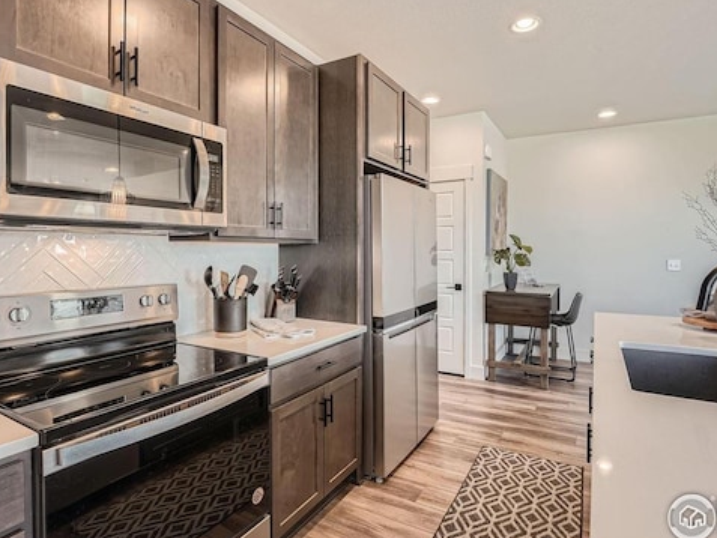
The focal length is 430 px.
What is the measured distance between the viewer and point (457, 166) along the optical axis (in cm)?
416

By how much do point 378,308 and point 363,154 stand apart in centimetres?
86

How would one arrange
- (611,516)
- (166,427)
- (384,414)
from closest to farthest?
(611,516), (166,427), (384,414)

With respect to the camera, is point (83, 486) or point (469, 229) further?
point (469, 229)

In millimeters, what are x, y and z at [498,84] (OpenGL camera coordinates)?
(1145, 1508, -3384)

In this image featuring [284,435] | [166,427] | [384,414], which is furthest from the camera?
[384,414]

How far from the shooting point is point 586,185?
471 cm

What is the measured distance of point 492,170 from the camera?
14.2 ft

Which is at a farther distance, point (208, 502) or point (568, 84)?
point (568, 84)

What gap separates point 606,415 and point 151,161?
1627 millimetres

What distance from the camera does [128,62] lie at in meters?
1.47

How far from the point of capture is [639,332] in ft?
6.69

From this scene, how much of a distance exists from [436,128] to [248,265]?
2.75 metres

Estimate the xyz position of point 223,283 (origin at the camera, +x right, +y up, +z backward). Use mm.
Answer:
(-668, -66, -2147)

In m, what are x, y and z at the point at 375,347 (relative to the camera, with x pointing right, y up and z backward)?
(0.09, -0.43, -2.36)

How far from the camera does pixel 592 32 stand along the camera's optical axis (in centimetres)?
250

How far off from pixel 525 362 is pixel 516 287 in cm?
77

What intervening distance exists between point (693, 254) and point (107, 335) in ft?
16.8

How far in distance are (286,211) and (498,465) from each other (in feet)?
6.33

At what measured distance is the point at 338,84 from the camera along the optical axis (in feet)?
7.68

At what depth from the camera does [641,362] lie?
177 centimetres

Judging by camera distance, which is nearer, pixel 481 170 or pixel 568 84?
pixel 568 84

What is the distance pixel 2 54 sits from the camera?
119 cm
